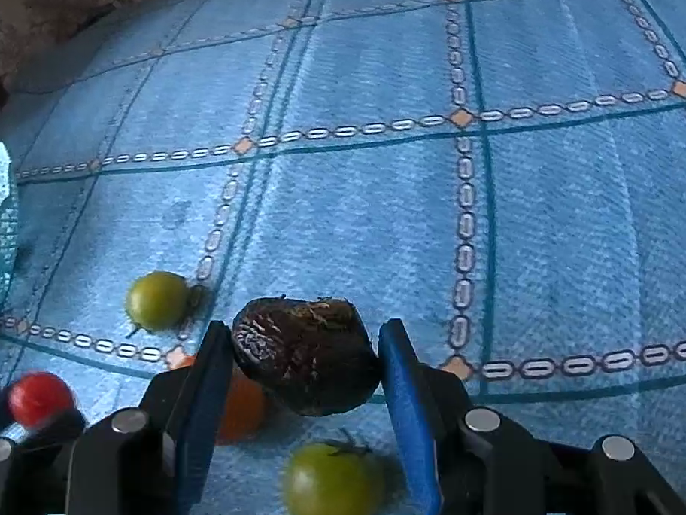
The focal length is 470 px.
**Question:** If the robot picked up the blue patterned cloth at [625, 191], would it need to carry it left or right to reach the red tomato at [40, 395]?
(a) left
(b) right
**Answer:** a

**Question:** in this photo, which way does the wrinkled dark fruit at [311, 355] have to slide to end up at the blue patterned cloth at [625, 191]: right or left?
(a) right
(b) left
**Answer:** a

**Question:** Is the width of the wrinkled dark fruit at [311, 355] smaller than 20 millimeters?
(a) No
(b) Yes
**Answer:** a

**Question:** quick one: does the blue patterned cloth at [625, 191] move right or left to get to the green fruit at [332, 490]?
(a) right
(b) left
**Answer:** b

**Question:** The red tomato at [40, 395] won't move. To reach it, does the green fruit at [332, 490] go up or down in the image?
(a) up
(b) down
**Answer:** a

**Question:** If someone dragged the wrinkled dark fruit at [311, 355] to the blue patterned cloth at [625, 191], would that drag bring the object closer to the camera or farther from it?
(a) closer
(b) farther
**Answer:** b

